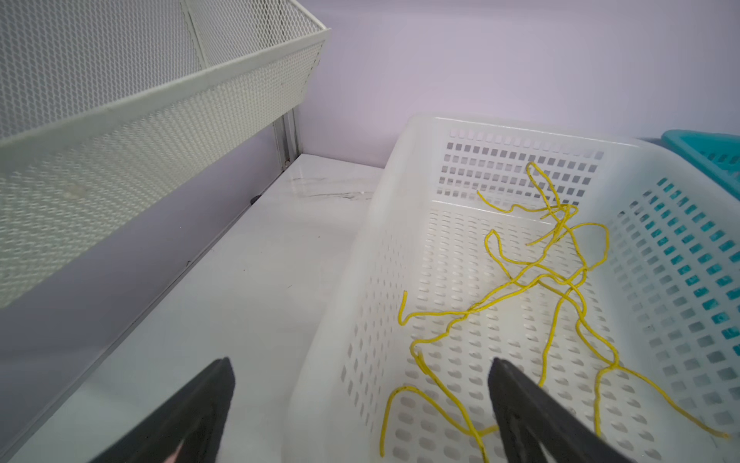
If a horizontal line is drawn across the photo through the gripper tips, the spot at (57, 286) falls above it.
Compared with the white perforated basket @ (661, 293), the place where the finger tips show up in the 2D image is lower.
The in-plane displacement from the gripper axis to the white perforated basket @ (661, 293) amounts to 0.251 m right and 0.055 m down.
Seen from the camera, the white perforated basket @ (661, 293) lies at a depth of 0.216 m.
